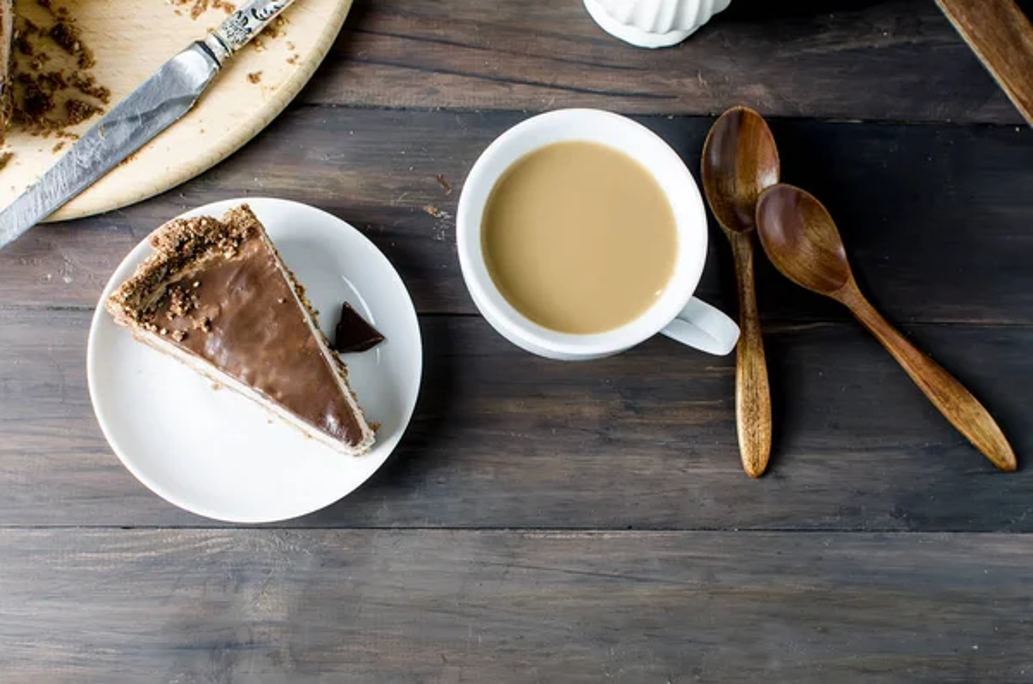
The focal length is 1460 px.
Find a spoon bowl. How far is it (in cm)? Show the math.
Location: (739, 167)
Edge pixels: (732, 231), (744, 107)
Apparent span = √((744 − 732)² + (231 − 107)²) = 125 px
Actual span ≈ 5.1 cm
Distance from the camera = focal length × actual span ÷ apparent span = 1460 × 5.1 ÷ 125 = 59.6 cm
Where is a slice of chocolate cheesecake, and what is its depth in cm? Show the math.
Location: (241, 323)
Edge pixels: (152, 240), (372, 443)
Apparent span = √((372 − 152)² + (443 − 240)²) = 299 px
Actual span ≈ 11.5 cm
Distance from the camera = focal length × actual span ÷ apparent span = 1460 × 11.5 ÷ 299 = 56.2 cm
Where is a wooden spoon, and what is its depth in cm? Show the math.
Location: (737, 217)
Edge pixels: (734, 107), (754, 476)
Apparent span = √((754 − 734)² + (476 − 107)²) = 370 px
Actual span ≈ 15.0 cm
Distance from the camera = focal length × actual span ÷ apparent span = 1460 × 15.0 ÷ 370 = 59.2 cm
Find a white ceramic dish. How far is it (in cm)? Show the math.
Location: (238, 429)
Edge pixels: (131, 471), (403, 288)
Apparent span = √((403 − 131)² + (471 − 288)²) = 328 px
Actual span ≈ 12.9 cm
Distance from the camera = focal length × actual span ÷ apparent span = 1460 × 12.9 ÷ 328 = 57.4 cm
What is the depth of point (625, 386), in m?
0.60
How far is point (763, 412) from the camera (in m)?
0.59
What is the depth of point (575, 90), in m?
0.60
